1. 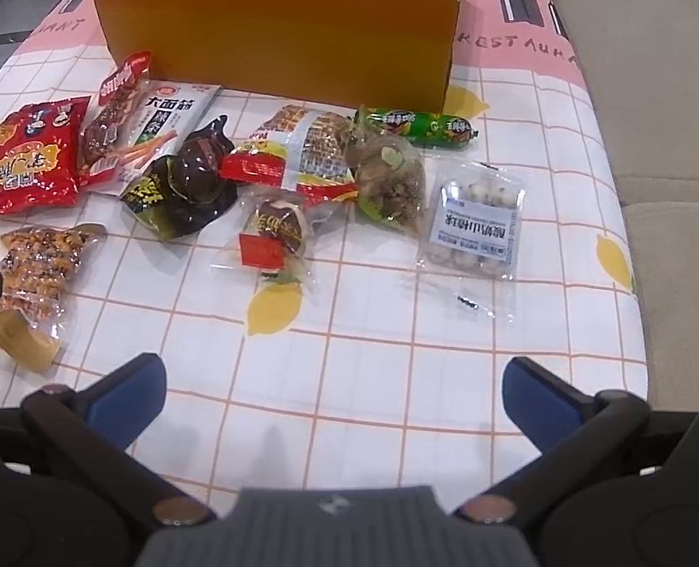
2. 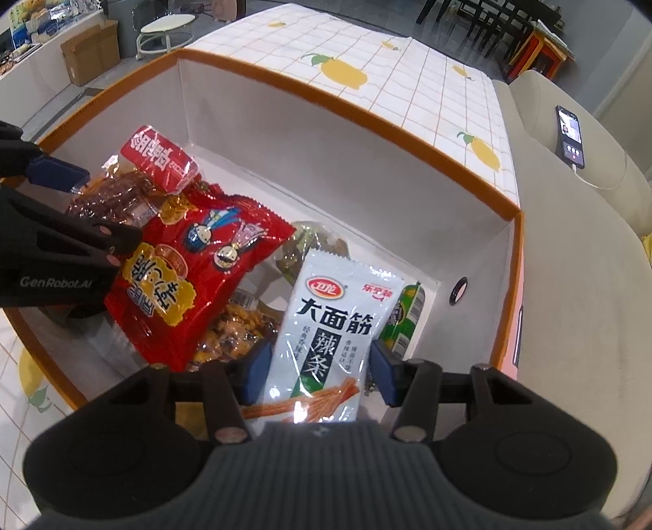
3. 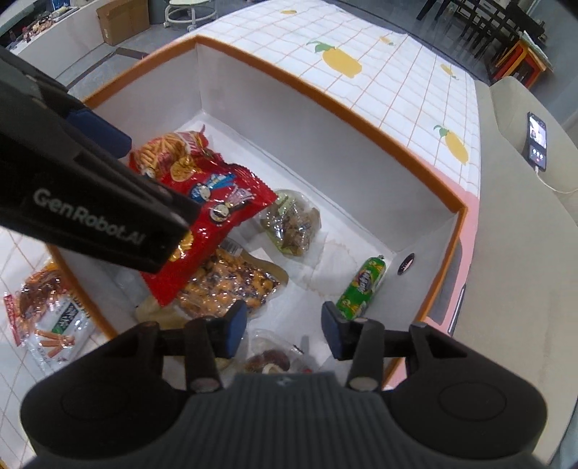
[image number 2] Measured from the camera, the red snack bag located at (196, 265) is 17 cm away.
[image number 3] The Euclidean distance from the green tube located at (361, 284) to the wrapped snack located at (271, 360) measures 10 cm.
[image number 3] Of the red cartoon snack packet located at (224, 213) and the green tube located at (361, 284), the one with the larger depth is the green tube.
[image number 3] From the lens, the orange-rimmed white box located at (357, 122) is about 18 cm away.
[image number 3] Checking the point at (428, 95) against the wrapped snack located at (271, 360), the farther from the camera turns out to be the point at (428, 95).
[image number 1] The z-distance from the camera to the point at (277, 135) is 30 cm.
